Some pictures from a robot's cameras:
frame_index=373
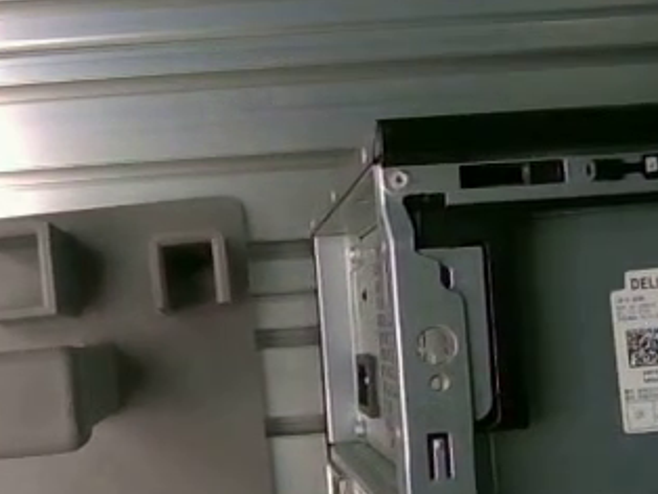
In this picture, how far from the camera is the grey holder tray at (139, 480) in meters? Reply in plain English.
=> I'd estimate 0.354 m.
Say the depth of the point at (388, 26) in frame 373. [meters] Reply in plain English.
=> Estimated at 0.395 m.
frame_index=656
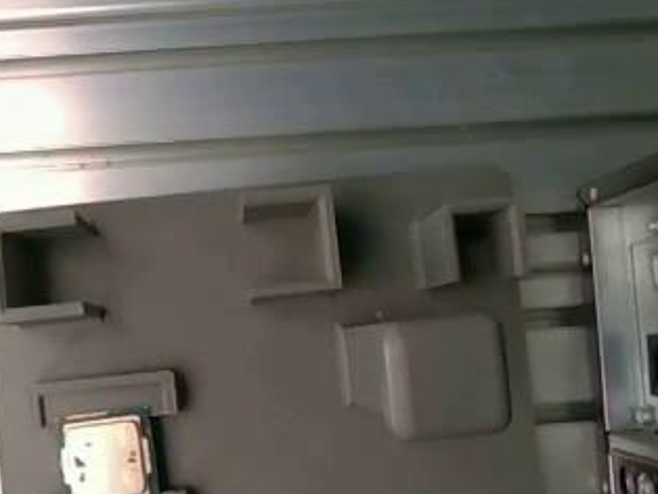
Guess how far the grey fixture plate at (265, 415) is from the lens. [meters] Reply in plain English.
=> The depth is 0.332 m.
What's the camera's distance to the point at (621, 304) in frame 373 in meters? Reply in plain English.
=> Looks like 0.226 m.
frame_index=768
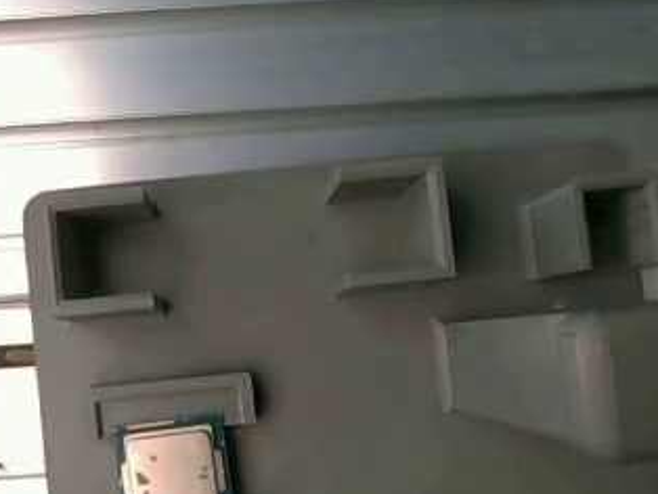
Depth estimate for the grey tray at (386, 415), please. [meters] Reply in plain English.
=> 0.294 m from the camera.
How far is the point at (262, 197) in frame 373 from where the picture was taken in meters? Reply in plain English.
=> Its depth is about 0.379 m.
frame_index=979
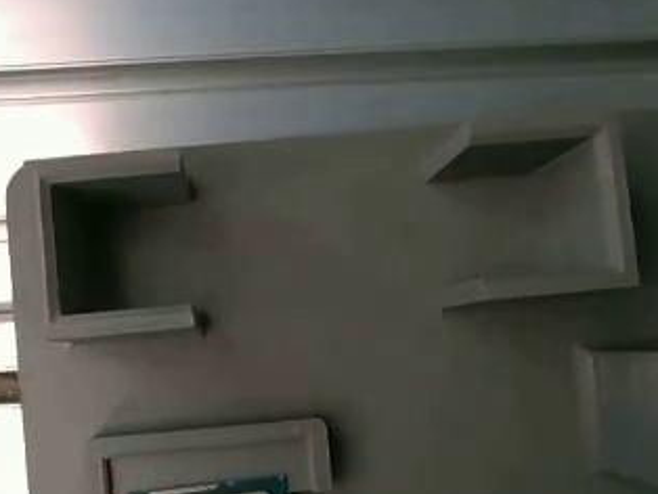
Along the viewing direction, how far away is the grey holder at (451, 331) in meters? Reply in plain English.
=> Maybe 0.214 m.
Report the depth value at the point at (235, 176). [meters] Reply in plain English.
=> It's 0.212 m away.
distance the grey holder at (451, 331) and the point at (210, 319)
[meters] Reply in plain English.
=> I'd say 0.061 m.
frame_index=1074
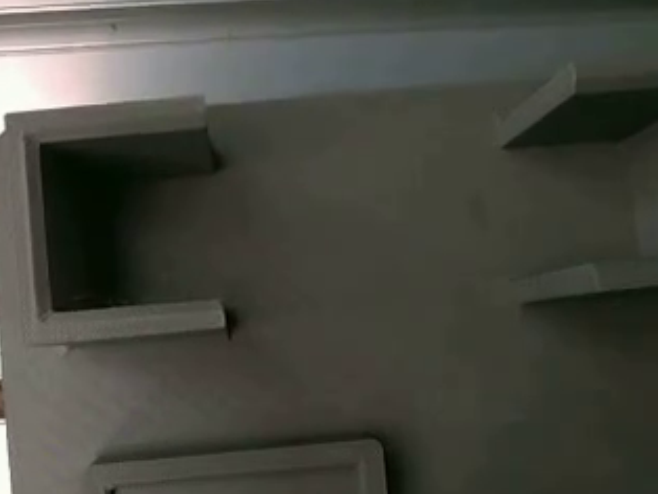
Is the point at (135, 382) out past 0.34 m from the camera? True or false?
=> False
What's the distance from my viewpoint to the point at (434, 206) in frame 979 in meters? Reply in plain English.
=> I'd say 0.217 m.
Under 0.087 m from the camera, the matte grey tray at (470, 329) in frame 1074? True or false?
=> False
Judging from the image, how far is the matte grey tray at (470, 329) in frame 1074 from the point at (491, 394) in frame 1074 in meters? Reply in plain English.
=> Around 0.014 m, point to point.
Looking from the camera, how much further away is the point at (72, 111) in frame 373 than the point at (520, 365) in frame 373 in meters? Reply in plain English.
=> 0.162 m more distance.
